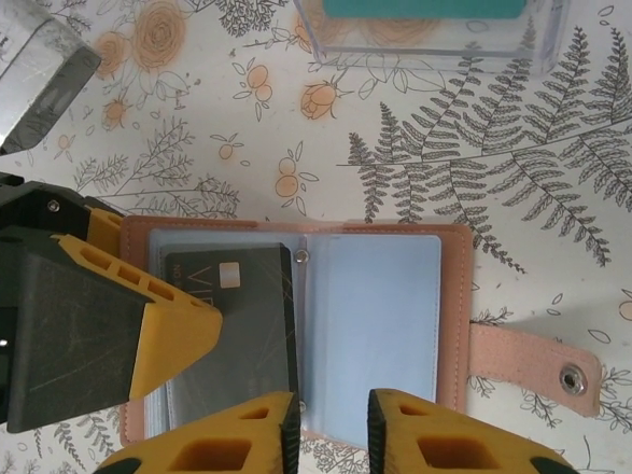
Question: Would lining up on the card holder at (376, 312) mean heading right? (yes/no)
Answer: yes

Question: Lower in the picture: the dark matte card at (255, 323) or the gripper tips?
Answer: The gripper tips.

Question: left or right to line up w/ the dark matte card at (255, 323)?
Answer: Left.

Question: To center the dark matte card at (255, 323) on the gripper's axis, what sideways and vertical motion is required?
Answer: Left by 1.4 inches and down by 1.5 inches.

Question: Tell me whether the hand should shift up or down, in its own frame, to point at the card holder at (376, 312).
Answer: Down.

